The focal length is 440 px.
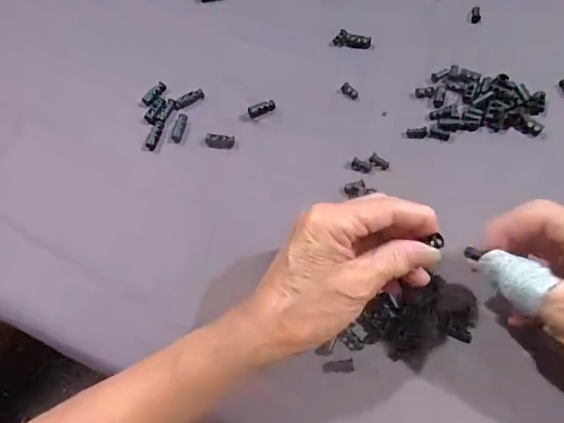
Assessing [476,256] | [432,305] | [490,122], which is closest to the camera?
[476,256]

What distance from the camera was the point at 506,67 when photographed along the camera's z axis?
514mm

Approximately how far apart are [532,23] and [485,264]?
14.71 inches

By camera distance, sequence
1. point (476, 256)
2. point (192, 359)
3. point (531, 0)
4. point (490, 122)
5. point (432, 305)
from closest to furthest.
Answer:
point (192, 359), point (476, 256), point (432, 305), point (490, 122), point (531, 0)

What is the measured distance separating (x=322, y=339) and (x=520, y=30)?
456 mm

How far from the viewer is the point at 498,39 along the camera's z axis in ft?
1.697

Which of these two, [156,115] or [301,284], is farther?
[156,115]

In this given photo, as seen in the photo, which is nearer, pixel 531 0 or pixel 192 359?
pixel 192 359

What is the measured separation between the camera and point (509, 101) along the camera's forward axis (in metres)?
0.382

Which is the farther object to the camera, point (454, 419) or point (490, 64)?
point (490, 64)

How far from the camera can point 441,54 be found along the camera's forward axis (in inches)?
21.08

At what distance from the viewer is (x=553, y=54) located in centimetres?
48.7

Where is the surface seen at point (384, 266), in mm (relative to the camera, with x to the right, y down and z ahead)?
(60, 32, 258)

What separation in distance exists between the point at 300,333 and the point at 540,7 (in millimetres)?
475

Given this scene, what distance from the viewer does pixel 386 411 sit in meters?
0.284

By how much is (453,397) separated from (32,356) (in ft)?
2.679

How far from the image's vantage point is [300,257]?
246 mm

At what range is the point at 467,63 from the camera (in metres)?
0.535

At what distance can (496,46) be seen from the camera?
51.9 centimetres

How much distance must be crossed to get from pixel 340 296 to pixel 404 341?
8.5 centimetres

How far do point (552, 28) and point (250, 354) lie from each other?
1.595 ft

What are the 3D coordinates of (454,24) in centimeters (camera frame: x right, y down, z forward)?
(20.3, -21.9, 52.1)

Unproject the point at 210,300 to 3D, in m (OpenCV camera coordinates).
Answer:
(-0.054, 0.067, 0.332)
